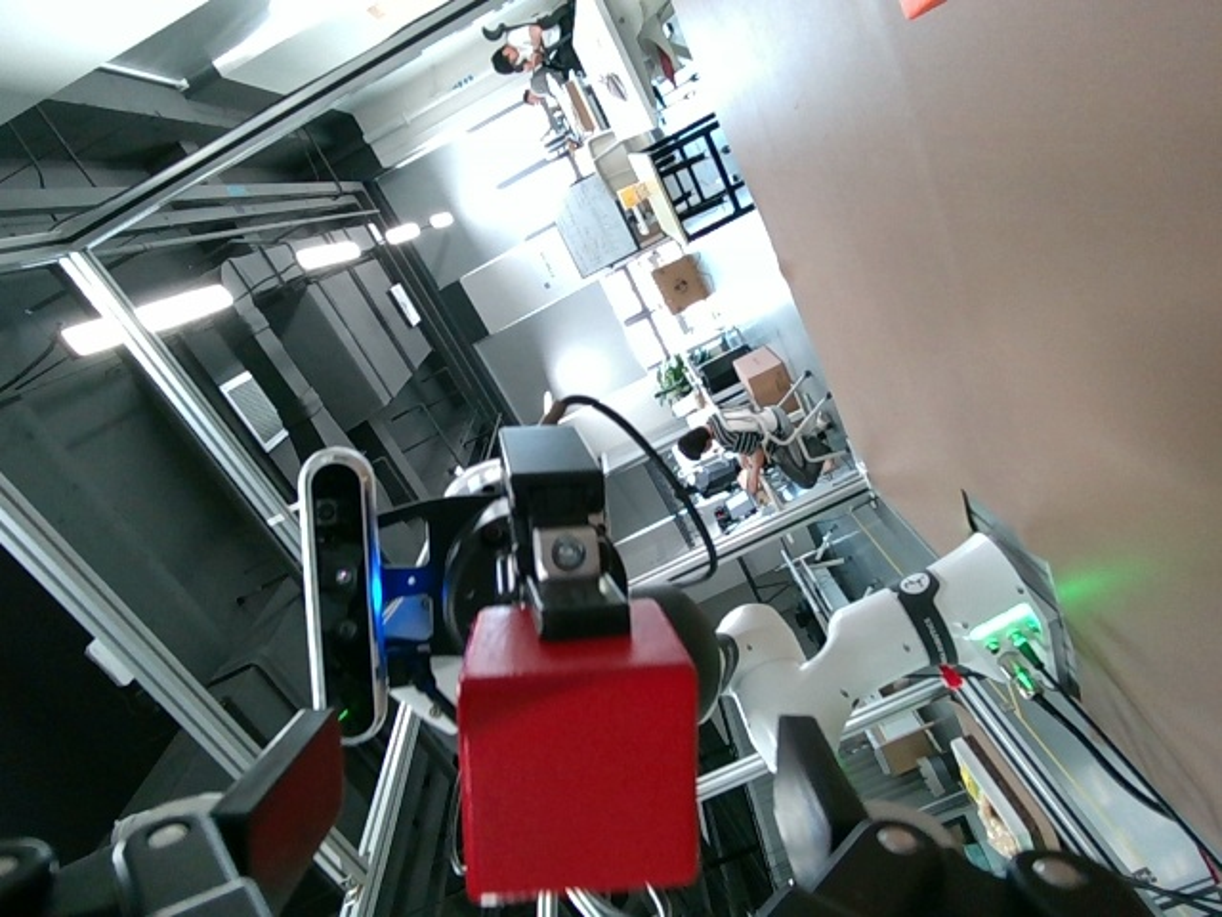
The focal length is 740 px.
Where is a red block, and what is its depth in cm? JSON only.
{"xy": [575, 726], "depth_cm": 15.2}
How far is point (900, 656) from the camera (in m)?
0.917
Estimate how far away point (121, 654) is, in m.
1.094
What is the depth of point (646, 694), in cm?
15.2
